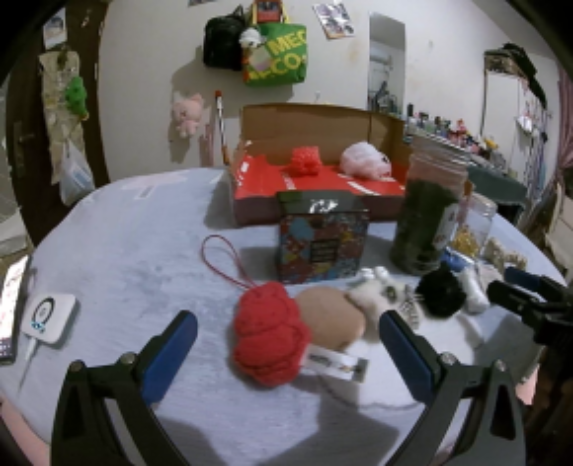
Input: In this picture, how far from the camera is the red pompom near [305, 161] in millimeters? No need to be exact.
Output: 365 mm
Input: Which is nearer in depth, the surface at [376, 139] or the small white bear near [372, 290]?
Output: the small white bear near [372, 290]
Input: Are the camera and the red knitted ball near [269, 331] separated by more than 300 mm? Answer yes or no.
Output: no
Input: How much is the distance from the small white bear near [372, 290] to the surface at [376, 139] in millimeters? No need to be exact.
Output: 429 mm
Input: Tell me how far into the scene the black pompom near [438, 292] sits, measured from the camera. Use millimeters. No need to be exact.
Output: 139 mm
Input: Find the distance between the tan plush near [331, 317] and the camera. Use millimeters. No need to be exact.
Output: 136 mm
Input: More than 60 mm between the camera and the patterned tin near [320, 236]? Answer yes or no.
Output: yes
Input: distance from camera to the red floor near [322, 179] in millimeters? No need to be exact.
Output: 379 mm
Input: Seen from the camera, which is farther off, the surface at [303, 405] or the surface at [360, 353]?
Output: the surface at [360, 353]
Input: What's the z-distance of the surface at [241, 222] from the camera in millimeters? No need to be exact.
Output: 244 mm
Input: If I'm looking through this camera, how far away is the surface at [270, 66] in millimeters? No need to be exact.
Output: 793 mm
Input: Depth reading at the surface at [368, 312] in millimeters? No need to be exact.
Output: 139 mm
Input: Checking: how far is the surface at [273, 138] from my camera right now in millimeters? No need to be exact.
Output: 420 mm
